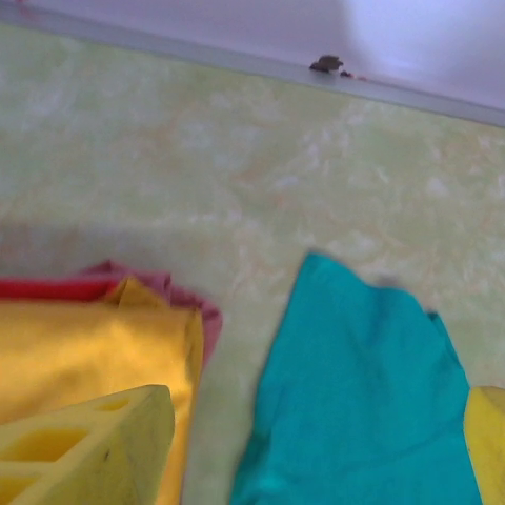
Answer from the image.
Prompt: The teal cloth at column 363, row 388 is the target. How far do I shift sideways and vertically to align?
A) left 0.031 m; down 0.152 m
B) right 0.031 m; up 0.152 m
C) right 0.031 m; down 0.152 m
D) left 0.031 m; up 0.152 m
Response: C

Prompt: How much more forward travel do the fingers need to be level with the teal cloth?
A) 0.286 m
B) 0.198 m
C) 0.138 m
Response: C

